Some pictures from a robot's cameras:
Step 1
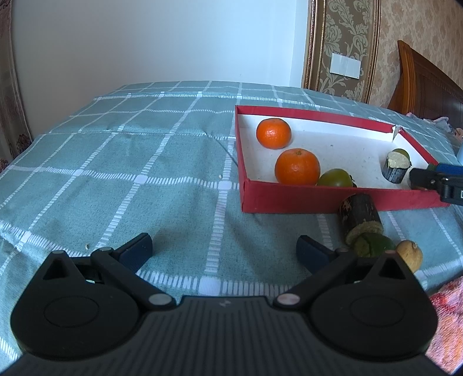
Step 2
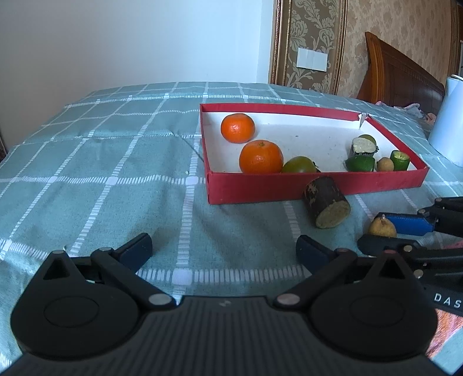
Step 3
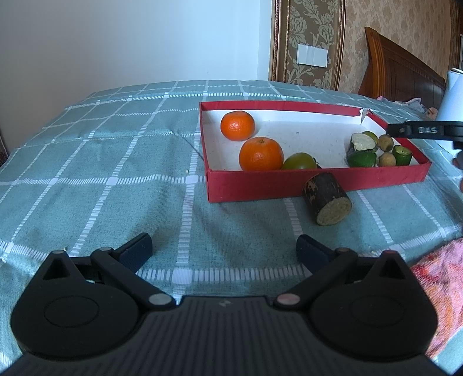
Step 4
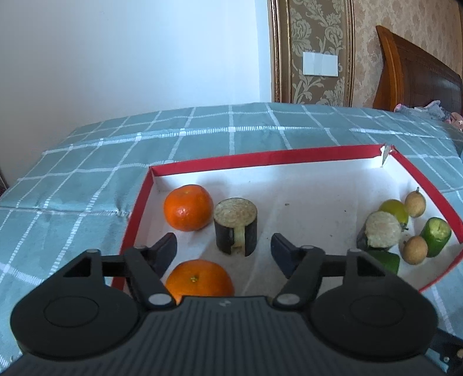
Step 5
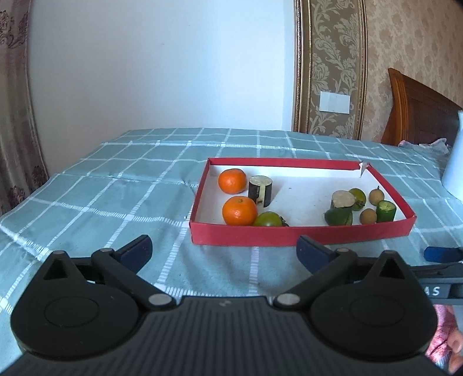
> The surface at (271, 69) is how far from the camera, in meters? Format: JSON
{"estimate_m": 0.827}
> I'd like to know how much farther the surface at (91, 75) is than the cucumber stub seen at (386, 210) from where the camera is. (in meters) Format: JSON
{"estimate_m": 0.450}
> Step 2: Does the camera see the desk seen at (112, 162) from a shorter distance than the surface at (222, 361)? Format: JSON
{"estimate": false}
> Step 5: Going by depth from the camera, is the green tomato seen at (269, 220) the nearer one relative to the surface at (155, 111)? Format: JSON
{"estimate": true}
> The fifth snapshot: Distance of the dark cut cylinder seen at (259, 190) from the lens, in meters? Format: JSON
{"estimate_m": 0.296}
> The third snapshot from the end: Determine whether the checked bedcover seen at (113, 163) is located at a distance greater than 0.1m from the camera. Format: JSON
{"estimate": true}
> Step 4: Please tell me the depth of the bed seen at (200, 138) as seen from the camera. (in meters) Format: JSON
{"estimate_m": 0.361}
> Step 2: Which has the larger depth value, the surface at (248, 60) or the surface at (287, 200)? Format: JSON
{"estimate": "surface at (248, 60)"}
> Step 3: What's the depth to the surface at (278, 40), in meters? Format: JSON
{"estimate_m": 0.684}
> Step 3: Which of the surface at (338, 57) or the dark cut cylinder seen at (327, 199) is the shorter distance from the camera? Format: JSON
{"estimate": "dark cut cylinder seen at (327, 199)"}
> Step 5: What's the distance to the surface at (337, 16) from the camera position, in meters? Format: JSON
{"estimate_m": 0.654}
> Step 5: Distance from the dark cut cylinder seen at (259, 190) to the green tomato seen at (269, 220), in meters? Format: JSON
{"estimate_m": 0.069}
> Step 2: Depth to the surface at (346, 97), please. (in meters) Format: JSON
{"estimate_m": 0.614}
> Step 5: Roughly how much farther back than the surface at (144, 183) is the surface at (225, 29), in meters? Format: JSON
{"estimate_m": 0.348}
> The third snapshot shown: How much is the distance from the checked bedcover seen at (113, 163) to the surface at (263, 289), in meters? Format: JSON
{"estimate_m": 0.214}
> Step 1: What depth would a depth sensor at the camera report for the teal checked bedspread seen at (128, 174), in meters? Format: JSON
{"estimate_m": 0.217}
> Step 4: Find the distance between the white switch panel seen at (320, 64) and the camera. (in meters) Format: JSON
{"estimate_m": 0.676}
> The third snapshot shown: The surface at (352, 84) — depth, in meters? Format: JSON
{"estimate_m": 0.985}
